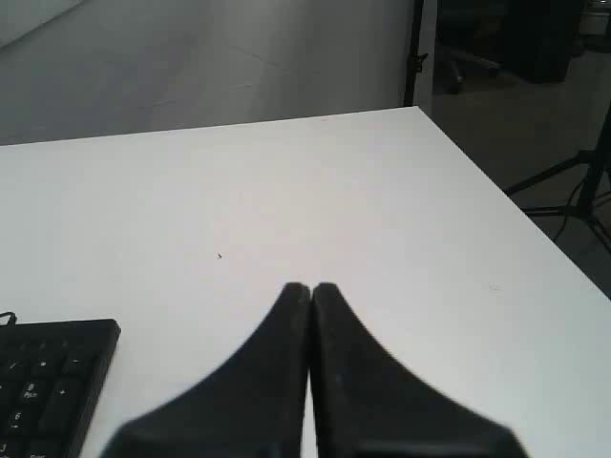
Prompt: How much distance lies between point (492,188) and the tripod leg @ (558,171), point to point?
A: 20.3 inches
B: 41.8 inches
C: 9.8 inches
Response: B

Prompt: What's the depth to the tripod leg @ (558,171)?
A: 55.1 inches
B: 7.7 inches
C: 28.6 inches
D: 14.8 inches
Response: A

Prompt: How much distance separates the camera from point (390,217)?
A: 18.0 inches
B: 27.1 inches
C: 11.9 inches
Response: A

